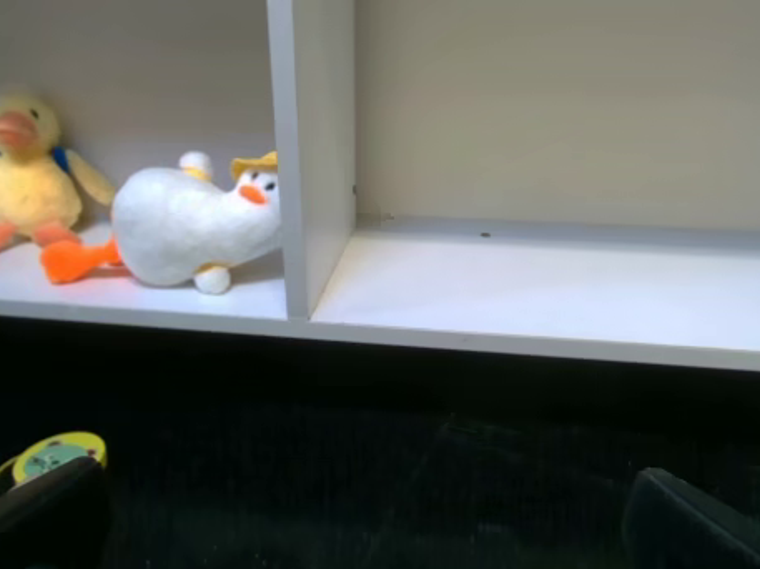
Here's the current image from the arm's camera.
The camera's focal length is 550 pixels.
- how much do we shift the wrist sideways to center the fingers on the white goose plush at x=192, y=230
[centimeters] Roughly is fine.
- That's 11 cm left.
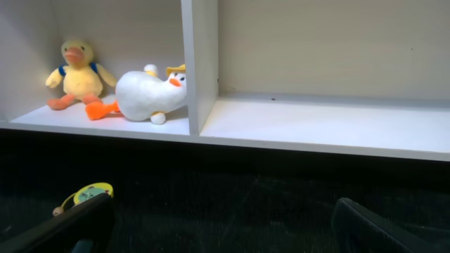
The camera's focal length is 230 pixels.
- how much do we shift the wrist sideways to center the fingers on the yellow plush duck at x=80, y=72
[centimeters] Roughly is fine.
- That's 27 cm left.
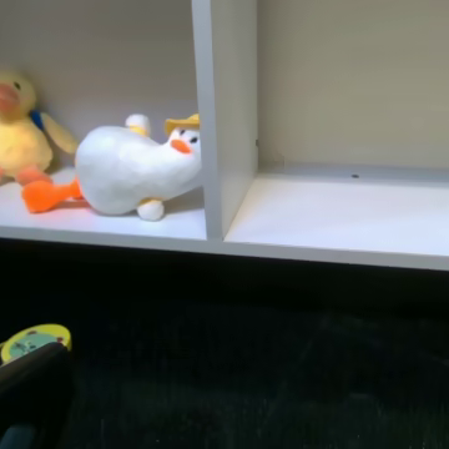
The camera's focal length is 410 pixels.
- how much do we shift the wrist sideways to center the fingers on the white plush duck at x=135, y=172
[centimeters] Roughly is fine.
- That's 11 cm left.
